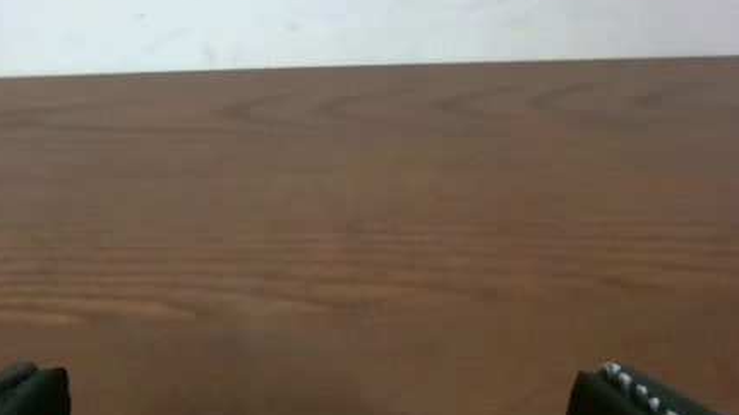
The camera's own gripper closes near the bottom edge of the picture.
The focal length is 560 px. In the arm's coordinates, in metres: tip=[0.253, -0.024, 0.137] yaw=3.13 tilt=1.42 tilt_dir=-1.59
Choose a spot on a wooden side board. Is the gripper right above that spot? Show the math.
Wooden side board: at (324, 259)
Spot straight below the gripper: below the picture
Error right in the picture: about 0.004 m
Error up in the picture: about 0.207 m
Picture right, in the arm's axes = (cos(yaw), sin(yaw)) = (cos(3.13), sin(3.13)) = (-1.000, 0.012)
Picture up, in the arm's axes = (-sin(yaw), cos(yaw)) = (-0.012, -1.000)
Move = error right * picture right + error up * picture up = 0.004 * (-1.000, 0.012) + 0.207 * (-0.012, -1.000) = (-0.006, -0.207) m
Target = tip + move = (0.253, -0.024) + (-0.006, -0.207) = (0.247, -0.231) m
Distance to move = sqrt((-0.006)^2 + (-0.207)^2) = 0.207 m
Lined up (within 0.02 m)? 0.207 >= 0.02, so no
